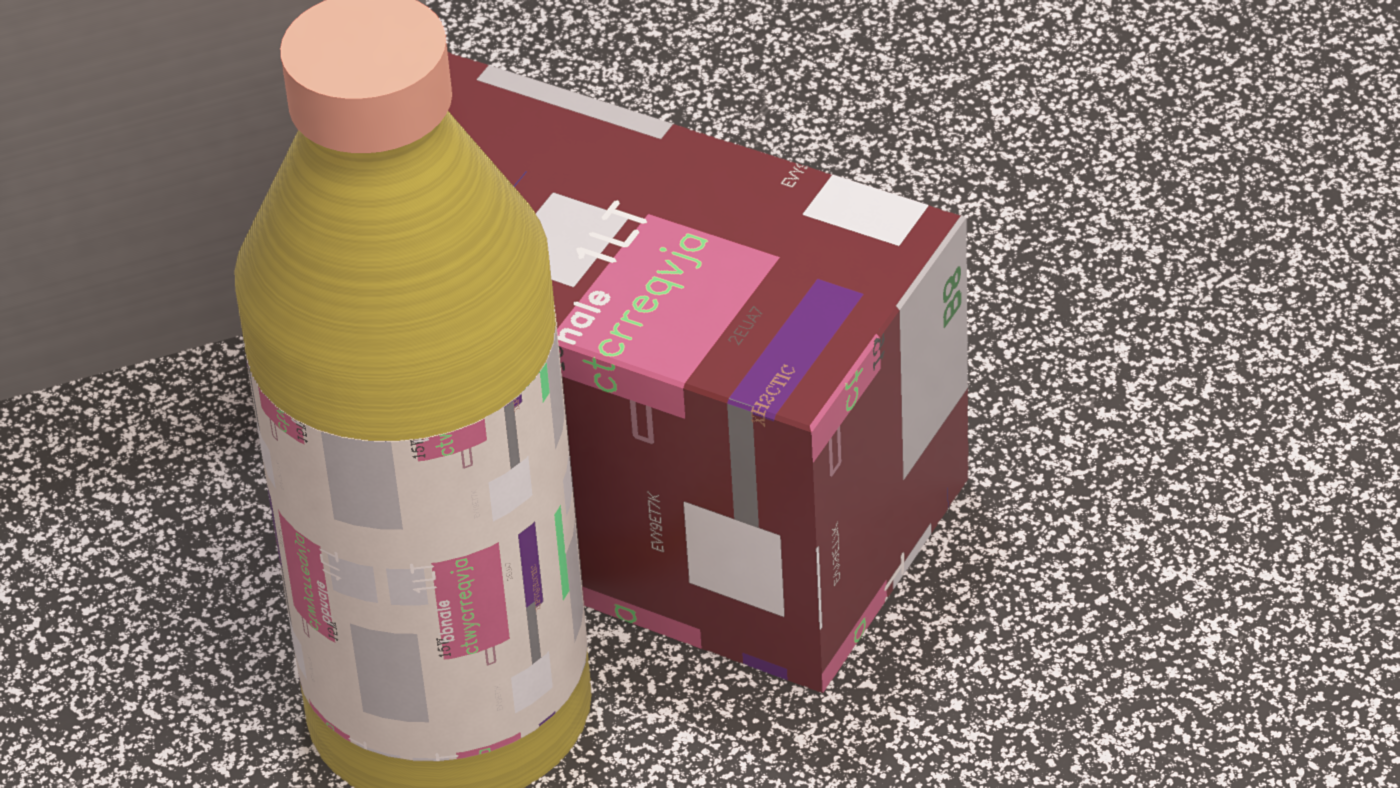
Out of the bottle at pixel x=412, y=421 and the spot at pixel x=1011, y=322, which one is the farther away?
The spot at pixel x=1011, y=322.
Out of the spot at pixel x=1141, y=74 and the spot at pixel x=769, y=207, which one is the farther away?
The spot at pixel x=1141, y=74.
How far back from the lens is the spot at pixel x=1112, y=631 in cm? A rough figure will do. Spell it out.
Ninety-four centimetres.
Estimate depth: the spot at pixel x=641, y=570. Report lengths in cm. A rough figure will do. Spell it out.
Ninety-three centimetres.
